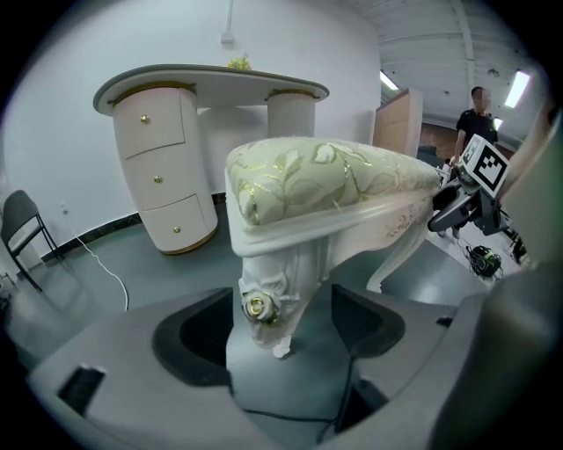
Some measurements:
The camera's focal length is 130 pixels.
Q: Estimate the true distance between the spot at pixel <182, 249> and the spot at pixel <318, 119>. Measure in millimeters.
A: Approx. 1383mm.
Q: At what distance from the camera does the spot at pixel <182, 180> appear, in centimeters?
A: Approx. 43.8cm.
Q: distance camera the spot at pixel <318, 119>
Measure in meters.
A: Approx. 0.954m.
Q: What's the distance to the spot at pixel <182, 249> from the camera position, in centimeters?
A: Approx. 53.2cm.
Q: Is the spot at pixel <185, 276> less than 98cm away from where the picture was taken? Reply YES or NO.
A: YES.
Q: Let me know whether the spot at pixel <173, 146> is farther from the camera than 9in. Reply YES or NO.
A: YES.
